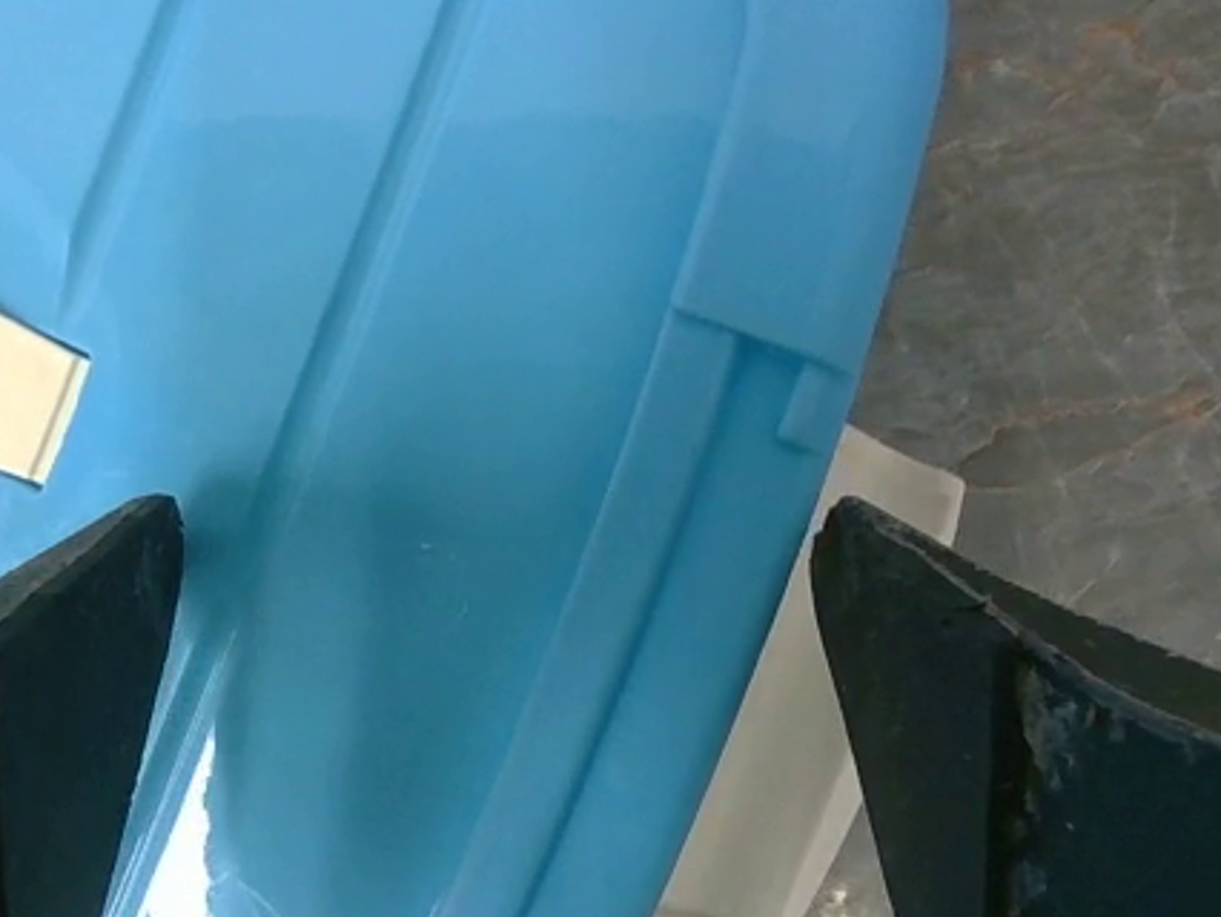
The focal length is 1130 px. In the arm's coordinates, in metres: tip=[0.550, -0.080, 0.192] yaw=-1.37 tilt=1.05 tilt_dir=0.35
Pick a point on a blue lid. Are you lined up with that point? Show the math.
Blue lid: pixel (428, 78)
Where the gripper would land if lowered vertically: (492, 523)
Error right in the image ≈ -0.005 m
Error up in the image ≈ 0.058 m
Image right, in the arm's axes = (cos(yaw), sin(yaw)) = (cos(-1.37), sin(-1.37)) = (0.199, -0.980)
Image up, in the arm's axes = (-sin(yaw), cos(yaw)) = (0.980, 0.199)
Move = error right * image right + error up * image up = -0.005 * (0.199, -0.980) + 0.058 * (0.980, 0.199) = (0.056, 0.016) m
Goal = tip + move = (0.550, -0.080) + (0.056, 0.016) = (0.606, -0.064) m
Length of the move = sqrt(0.056^2 + 0.016^2) = 0.058 m
Lined up (within 0.02 m)? 0.058 >= 0.02, so no
